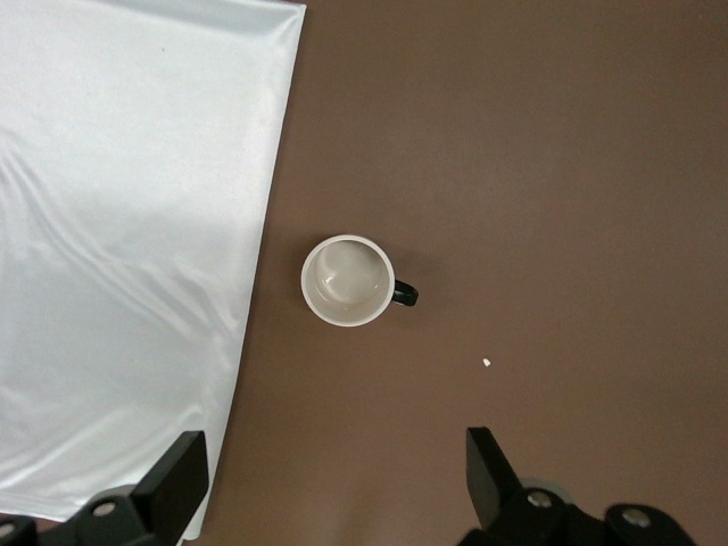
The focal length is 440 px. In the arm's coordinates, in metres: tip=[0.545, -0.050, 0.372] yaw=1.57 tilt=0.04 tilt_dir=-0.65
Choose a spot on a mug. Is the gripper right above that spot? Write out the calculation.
Mug: pixel (349, 284)
Where the gripper would land: (362, 278)
Gap right in the picture ~ -0.016 m
Gap up in the picture ~ -0.007 m
Picture right, in the arm's axes = (cos(yaw), sin(yaw)) = (cos(1.57), sin(1.57)) = (0.001, 1.000)
Picture up, in the arm's axes = (-sin(yaw), cos(yaw)) = (-1.000, 0.001)
Move = gap right * picture right + gap up * picture up = -0.016 * (0.001, 1.000) + (-0.007) * (-1.000, 0.001) = (0.007, -0.016) m
Target = tip + move = (0.545, -0.050) + (0.007, -0.016) = (0.552, -0.066) m
Distance to move = sqrt(0.007**2 + (-0.016)**2) = 0.017 m
Lined up (within 0.02 m)? 0.017 < 0.02, so yes
